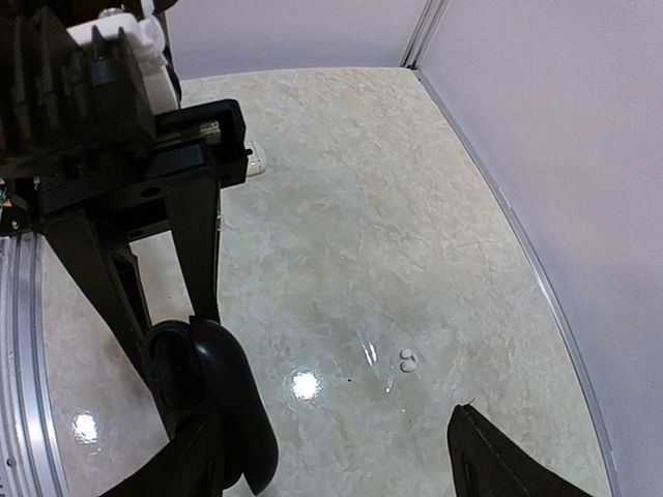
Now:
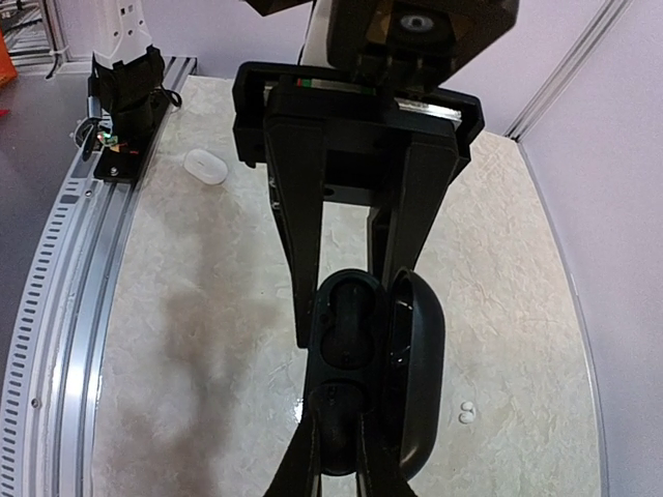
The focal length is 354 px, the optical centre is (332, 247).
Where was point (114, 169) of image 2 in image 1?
[14, 222]
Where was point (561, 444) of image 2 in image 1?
[527, 366]
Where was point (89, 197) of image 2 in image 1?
[1, 256]
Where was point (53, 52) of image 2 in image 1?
out of view
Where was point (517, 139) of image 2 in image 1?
[413, 66]
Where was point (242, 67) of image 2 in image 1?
moved
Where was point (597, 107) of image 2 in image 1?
[484, 12]
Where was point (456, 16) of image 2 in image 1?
moved
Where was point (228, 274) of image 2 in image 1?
hidden
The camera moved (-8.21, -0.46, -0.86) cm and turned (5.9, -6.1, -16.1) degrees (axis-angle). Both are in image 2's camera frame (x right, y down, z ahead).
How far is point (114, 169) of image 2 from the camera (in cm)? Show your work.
Same point in image 1: (14, 222)
Lens distortion: too large to triangulate
Depth by eye ~ 41.0 cm
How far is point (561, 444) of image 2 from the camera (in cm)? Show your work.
Same point in image 1: (527, 366)
Lens distortion: too large to triangulate
Depth by eye ~ 39.0 cm
